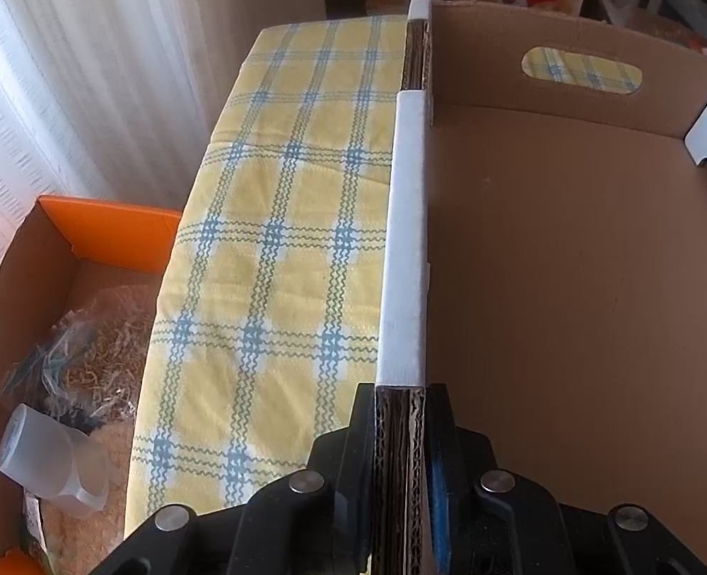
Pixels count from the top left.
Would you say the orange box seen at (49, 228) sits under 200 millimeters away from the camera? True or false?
false
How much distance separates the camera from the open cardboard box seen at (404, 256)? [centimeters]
9 centimeters.
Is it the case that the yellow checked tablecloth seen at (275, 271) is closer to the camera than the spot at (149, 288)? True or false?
true
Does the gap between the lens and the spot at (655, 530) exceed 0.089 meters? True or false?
false
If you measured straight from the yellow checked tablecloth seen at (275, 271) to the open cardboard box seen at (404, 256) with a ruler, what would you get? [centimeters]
Estimated: 9 centimeters.
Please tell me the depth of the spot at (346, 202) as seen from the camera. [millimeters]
Roughly 185 millimeters from the viewpoint.
